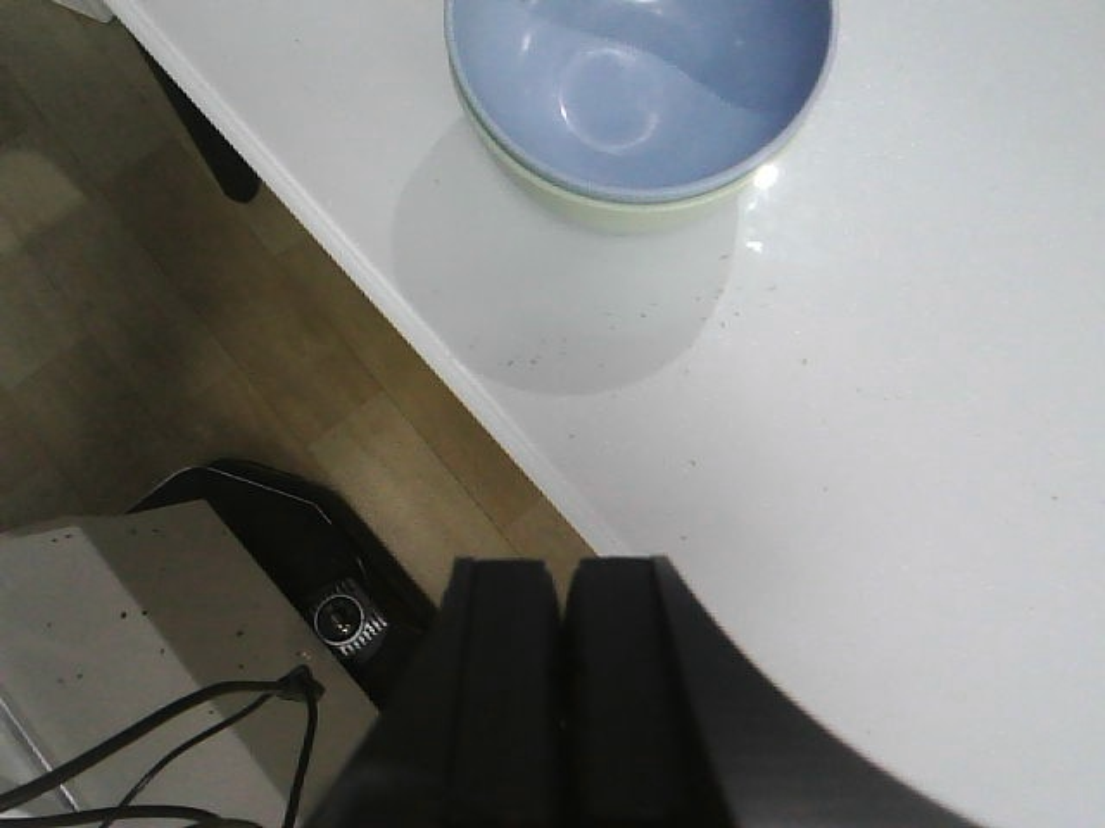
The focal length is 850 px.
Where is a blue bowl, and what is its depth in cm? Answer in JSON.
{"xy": [634, 102], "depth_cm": 35.3}
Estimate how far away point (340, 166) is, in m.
0.362
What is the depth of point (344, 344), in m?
1.172
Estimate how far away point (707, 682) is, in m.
0.083
